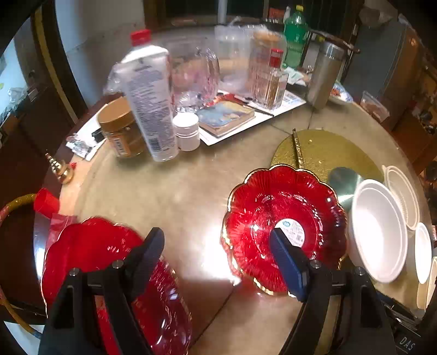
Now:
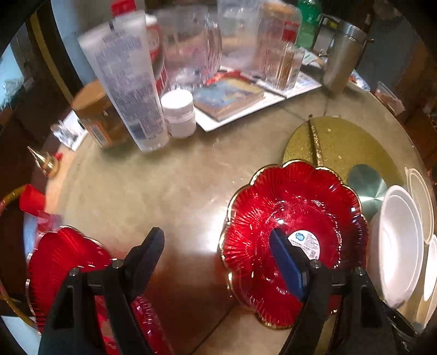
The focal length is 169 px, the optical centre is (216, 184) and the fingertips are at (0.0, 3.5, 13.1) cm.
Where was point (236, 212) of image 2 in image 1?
[233, 207]
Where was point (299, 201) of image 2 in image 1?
[284, 196]
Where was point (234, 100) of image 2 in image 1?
[230, 120]
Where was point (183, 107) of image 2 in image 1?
[191, 126]
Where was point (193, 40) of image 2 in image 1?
[195, 67]
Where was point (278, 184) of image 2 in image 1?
[266, 183]
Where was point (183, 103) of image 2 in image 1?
[191, 123]
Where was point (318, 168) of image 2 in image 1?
[299, 170]
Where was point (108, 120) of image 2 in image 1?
[129, 134]
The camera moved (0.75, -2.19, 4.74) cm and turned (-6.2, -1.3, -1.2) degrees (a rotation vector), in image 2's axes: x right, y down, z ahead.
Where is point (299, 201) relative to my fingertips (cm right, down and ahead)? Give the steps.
In image 1: (284, 196)
Lens distortion: small
Without the rotation = (284, 196) rotated by (6.2, 1.3, 1.2) degrees = (288, 179)
Parallax in y = 179 - 201 = -22 px
Pixels from centre = 179 - 184 = -5 px
Depth = (focal length · move down - pixels from centre · move ahead) / parallax = (169 · (-2.19) - (-5) · 4.74) / (-22) = (-370.11 - (-23.7)) / (-22) = -346.41 / (-22) = 15.7 cm
Right of the camera ≈ 8.5 cm
Down from the camera ≈ 1.7 cm
Offset = (right, down, depth) - fingertips = (8.5, 1.7, 15.7) - (0.0, 3.5, 13.1) = (8.5, -1.8, 2.6) cm
Between the fingers? no
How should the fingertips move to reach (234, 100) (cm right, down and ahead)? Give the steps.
In image 1: (230, 120)
Lens distortion: small
Without the rotation = (230, 120) rotated by (6.2, 1.3, 1.2) degrees = (236, 98)
Parallax in x = 236 - 234 = 2 px, too small to triangulate
Depth by eye ≈ 21.3 cm
Right of the camera ≈ 2.5 cm
Down from the camera ≈ -11.7 cm
Offset = (right, down, depth) - fingertips = (2.5, -11.7, 21.3) - (0.0, 3.5, 13.1) = (2.5, -15.2, 8.2) cm
Between the fingers? no
